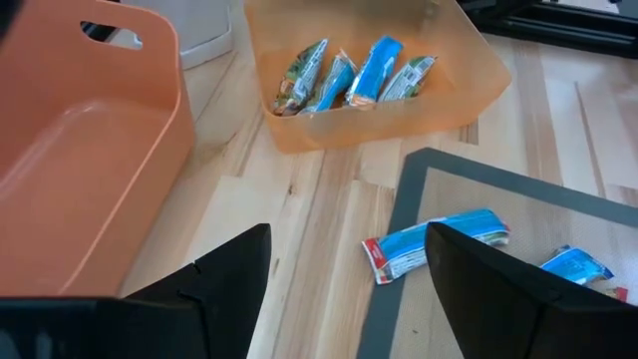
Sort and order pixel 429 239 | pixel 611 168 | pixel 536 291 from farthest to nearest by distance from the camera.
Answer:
pixel 611 168 > pixel 429 239 > pixel 536 291

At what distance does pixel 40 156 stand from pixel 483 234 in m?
0.444

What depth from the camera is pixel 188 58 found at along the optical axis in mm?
393

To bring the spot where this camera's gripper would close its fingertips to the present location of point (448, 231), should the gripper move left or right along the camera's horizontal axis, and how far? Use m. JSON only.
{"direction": "right", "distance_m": 0.028}

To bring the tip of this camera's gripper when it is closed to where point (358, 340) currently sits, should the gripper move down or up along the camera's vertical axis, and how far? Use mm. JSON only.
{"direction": "down", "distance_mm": 109}

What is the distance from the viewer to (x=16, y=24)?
0.290m

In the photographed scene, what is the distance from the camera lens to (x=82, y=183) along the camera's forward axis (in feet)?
1.036

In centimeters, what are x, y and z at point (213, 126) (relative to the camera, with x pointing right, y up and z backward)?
(-12.1, 6.4, -36.3)

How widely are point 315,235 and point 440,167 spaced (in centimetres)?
15.7

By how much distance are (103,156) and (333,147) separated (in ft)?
0.794

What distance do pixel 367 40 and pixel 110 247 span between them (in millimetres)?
390

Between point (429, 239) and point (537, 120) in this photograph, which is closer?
point (429, 239)

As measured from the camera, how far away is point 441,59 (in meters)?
0.431

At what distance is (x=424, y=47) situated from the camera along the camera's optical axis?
447mm

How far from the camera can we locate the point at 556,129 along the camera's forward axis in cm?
38.7

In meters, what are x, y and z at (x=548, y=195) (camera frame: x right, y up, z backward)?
(0.241, -0.014, -0.339)

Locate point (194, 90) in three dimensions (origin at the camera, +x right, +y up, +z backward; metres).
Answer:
(-0.154, 0.112, -0.391)

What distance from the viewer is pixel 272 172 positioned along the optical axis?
1.105ft

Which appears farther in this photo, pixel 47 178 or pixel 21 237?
pixel 47 178

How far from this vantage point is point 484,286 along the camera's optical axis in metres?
0.074

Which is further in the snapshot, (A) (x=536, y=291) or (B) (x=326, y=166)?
(B) (x=326, y=166)

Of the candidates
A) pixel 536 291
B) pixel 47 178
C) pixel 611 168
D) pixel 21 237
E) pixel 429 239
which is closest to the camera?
pixel 536 291

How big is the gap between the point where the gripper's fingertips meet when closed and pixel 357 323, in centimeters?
18.6

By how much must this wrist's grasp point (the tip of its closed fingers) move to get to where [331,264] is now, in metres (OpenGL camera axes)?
(-0.001, -0.055, -0.181)

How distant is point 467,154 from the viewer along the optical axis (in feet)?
1.184

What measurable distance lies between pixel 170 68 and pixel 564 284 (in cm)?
33.2

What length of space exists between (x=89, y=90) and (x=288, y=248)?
0.927 feet
